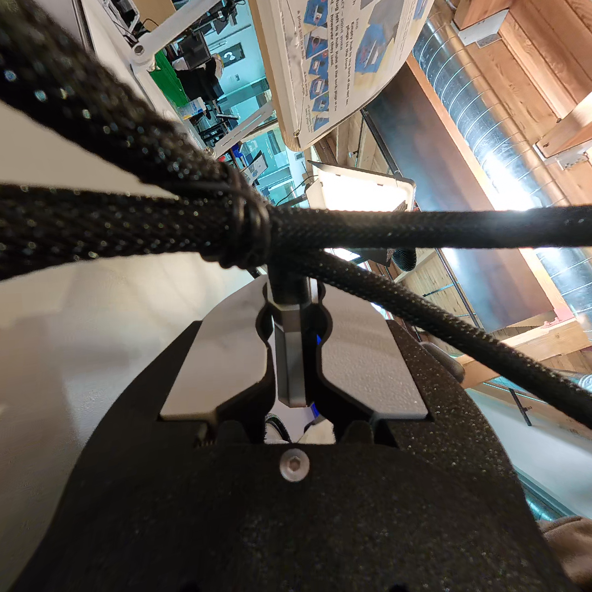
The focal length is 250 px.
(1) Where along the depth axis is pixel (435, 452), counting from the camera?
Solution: 0.055 m
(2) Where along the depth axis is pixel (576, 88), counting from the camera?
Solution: 1.734 m
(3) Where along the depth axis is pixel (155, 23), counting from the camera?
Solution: 1.472 m
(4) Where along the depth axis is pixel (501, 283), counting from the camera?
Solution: 2.024 m
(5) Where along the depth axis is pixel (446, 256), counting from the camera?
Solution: 2.123 m
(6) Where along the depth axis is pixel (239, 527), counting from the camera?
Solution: 0.042 m
